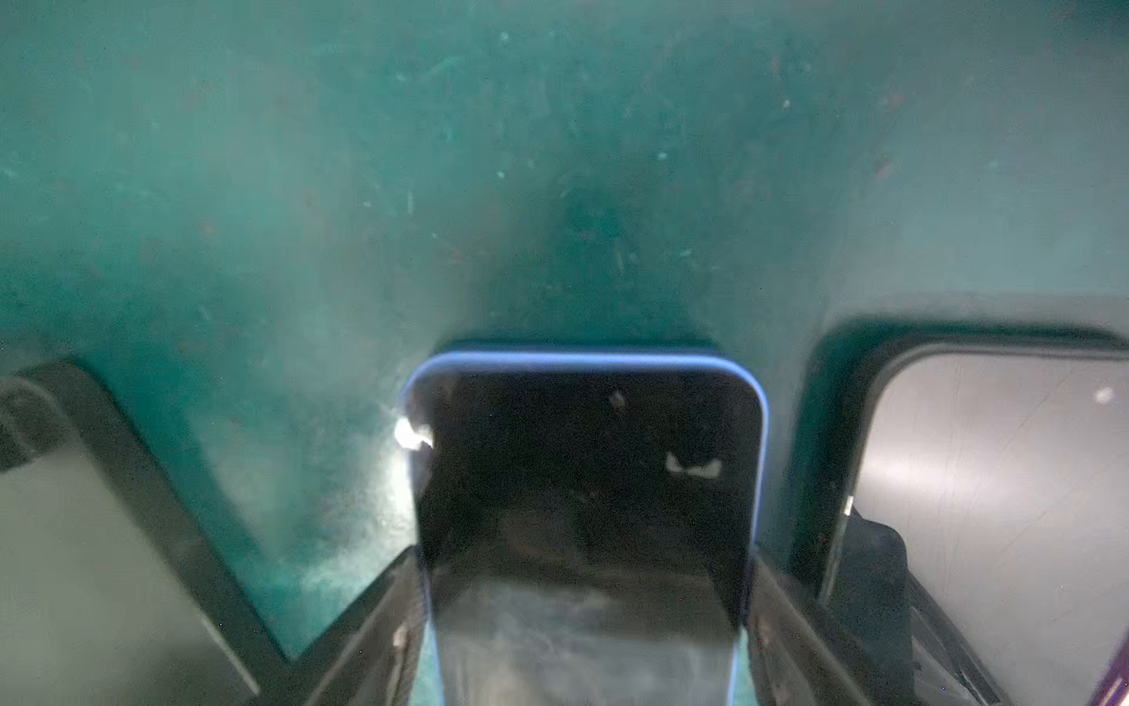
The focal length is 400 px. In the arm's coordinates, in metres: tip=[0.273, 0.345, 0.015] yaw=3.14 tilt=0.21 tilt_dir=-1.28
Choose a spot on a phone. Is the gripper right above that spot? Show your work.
Phone: pixel (586, 464)
Where the gripper would land: (575, 568)
Error right in the image ≈ 0.003 m
Error up in the image ≈ 0.029 m
Image right, in the arm's axes = (cos(yaw), sin(yaw)) = (cos(3.14), sin(3.14)) = (-1.000, 0.002)
Image up, in the arm's axes = (-sin(yaw), cos(yaw)) = (-0.002, -1.000)
Move = error right · image right + error up · image up = 0.003 · (-1.000, 0.002) + 0.029 · (-0.002, -1.000) = (-0.003, -0.029) m
Target = tip + move = (0.273, 0.345) + (-0.003, -0.029) = (0.270, 0.316) m
Length of the move = √((-0.003)² + (-0.029)²) = 0.029 m
Lined up (within 0.02 m)? 0.029 ≥ 0.02, so no
